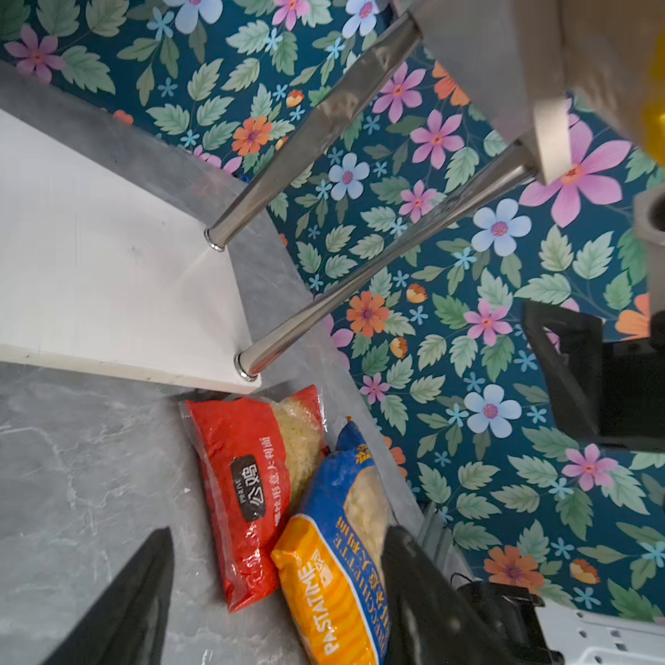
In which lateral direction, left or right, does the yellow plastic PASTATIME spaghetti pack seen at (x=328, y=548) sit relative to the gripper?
I'm going with right.

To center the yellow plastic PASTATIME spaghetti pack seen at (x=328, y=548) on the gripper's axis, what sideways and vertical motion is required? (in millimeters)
Move 43 millimeters right and 217 millimeters down.

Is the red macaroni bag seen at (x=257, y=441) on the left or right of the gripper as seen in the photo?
Confirmed: left.

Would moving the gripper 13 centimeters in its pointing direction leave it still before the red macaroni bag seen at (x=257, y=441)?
Yes

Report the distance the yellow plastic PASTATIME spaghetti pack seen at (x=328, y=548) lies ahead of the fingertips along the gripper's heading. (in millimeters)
Something like 154 millimeters.

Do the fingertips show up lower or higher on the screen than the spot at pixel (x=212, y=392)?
The fingertips are lower in the picture.

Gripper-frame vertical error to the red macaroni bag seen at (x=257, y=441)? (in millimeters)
The gripper should go 149 millimeters down.

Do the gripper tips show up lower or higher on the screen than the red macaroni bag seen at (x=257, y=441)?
The gripper tips are lower in the picture.

